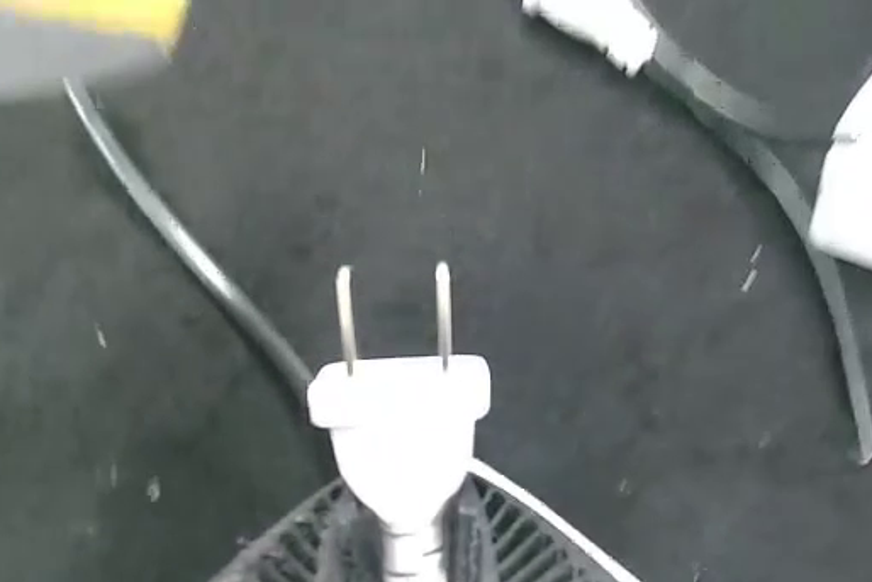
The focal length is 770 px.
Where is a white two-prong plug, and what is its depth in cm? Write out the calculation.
Position in the image: (399, 416)
Edge pixels: (309, 409), (472, 450)
Apparent span = sqrt((472 - 309)^2 + (450 - 409)^2) = 168 px
Actual span ≈ 2.5 cm
Depth = focal length * actual span / apparent span = 770 * 2.5 / 168 = 11.5 cm
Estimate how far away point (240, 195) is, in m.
0.19
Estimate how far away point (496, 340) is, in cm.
18.8
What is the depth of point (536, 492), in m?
0.18
